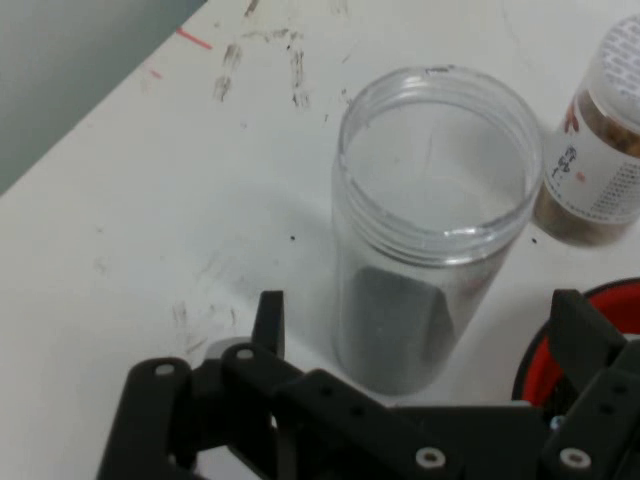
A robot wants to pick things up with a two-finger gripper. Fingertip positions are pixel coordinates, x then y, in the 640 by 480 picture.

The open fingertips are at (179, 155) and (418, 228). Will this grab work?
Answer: No

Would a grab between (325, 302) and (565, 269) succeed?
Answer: No

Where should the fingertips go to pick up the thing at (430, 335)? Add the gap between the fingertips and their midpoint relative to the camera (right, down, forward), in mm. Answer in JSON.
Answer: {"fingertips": [[306, 170], [562, 235]], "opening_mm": 84, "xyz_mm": [36, -12, 198]}

